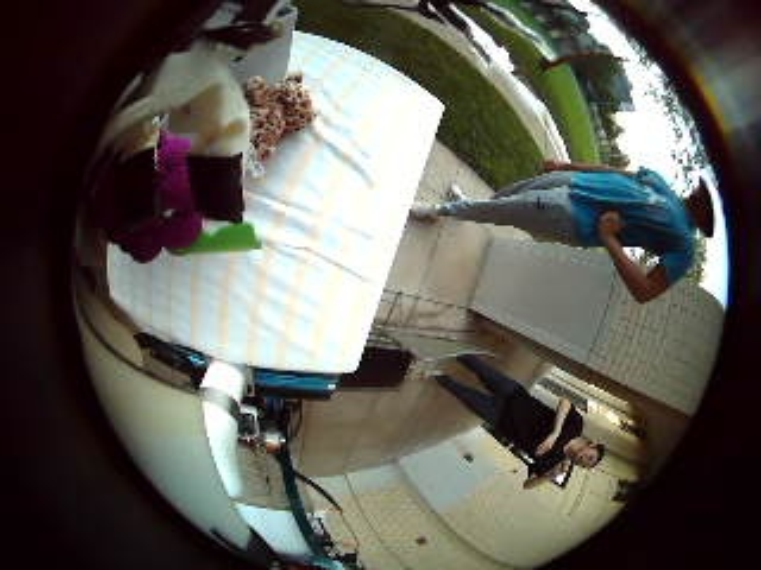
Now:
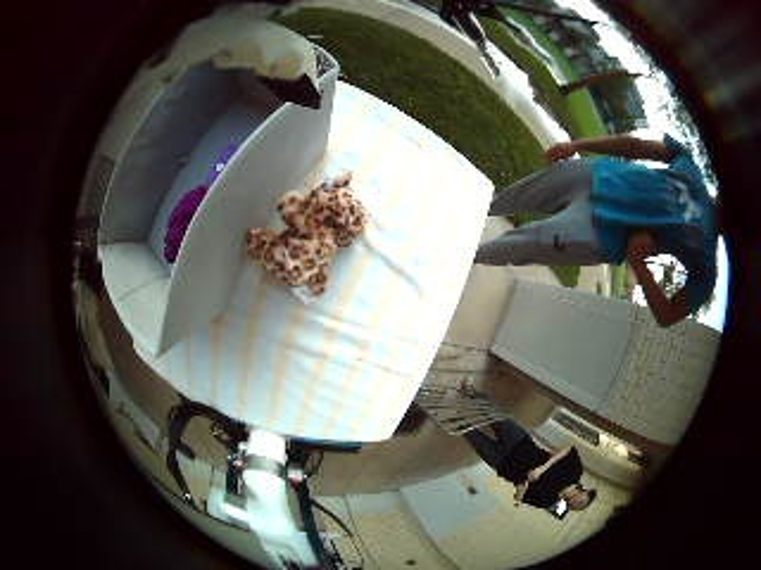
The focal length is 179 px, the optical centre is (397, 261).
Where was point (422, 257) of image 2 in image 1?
[369, 151]
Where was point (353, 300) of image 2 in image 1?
[301, 185]
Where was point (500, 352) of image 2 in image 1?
[480, 309]
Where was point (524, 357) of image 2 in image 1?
[504, 311]
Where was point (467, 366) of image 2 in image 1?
[448, 324]
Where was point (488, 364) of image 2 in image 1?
[469, 322]
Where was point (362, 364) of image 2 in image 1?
[312, 257]
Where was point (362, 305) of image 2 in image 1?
[310, 189]
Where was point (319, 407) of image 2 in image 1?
[270, 317]
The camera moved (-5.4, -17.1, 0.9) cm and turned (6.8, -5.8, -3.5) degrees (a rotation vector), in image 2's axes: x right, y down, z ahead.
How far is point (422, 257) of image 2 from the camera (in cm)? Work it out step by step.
In image 1: (369, 151)
Lens distortion: too large to triangulate
Estimated depth ≈ 33.0 cm
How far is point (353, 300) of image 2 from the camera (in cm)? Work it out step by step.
In image 1: (301, 185)
Lens distortion: too large to triangulate
Estimated depth ≈ 28.8 cm
